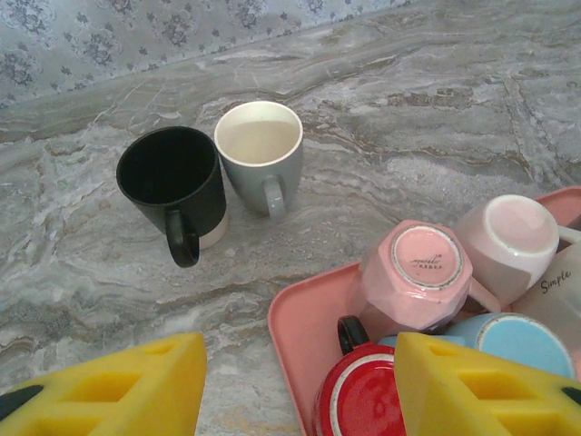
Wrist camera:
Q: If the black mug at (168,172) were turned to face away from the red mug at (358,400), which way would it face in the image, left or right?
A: left
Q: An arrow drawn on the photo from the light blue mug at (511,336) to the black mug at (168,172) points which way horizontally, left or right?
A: left
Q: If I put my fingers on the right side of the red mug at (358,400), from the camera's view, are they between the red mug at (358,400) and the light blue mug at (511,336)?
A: yes
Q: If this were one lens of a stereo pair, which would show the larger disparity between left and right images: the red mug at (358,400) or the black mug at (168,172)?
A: the red mug
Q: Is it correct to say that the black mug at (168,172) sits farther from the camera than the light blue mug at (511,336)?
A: yes
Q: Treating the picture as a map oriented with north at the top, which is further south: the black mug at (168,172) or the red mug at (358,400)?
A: the red mug
